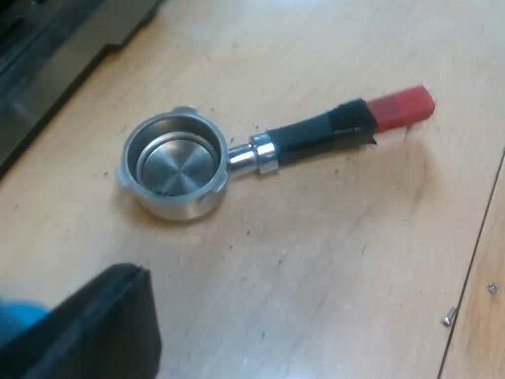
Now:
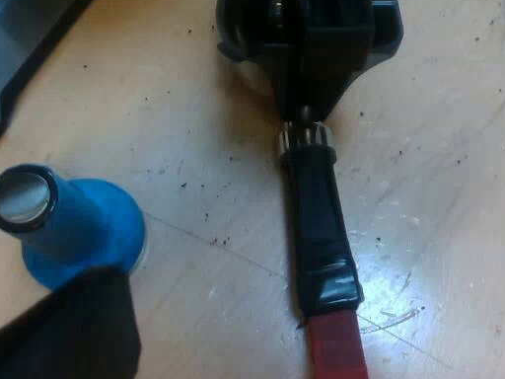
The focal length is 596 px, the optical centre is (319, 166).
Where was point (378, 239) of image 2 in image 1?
[262, 336]
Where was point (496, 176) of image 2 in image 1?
[355, 276]
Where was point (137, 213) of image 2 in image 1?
hidden
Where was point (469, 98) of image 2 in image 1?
[332, 215]
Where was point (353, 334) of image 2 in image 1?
out of view
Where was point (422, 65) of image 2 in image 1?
[295, 192]
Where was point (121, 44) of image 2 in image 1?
[47, 188]
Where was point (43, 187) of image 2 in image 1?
out of view
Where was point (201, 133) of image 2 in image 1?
[115, 257]
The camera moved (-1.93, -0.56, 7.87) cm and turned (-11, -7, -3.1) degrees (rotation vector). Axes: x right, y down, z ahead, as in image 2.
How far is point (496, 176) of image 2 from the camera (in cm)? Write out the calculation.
In image 1: (355, 276)
Lens distortion: small
With the camera's turn undone = (355, 276) rotated by (11, 7, 3.1) degrees = (425, 165)
Parallax in x = 425 - 496 = -71 px
Pixels from centre = 425 - 319 = 106 px
Depth = (focal length · move right - pixels from centre · move ahead) / parallax = (596 · (-1.93) - 106 · 7.87) / (-71) = (-1150.28 - 834.22) / (-71) = -1984.5 / (-71) = 28.0 cm
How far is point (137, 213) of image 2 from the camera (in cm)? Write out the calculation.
In image 1: hidden, so can't triangulate
Depth ≈ 26.1 cm
